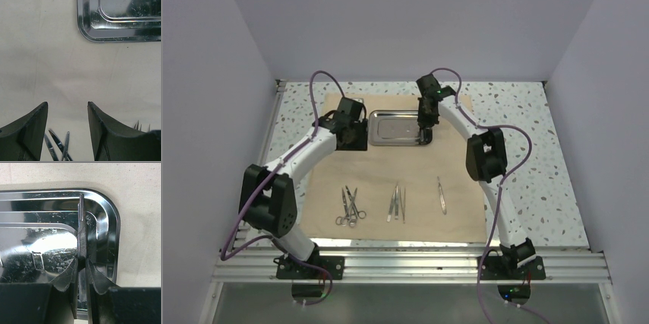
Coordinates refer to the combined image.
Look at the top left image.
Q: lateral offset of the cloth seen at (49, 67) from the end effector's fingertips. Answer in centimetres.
left: 3.6cm

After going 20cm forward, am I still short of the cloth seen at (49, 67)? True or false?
false

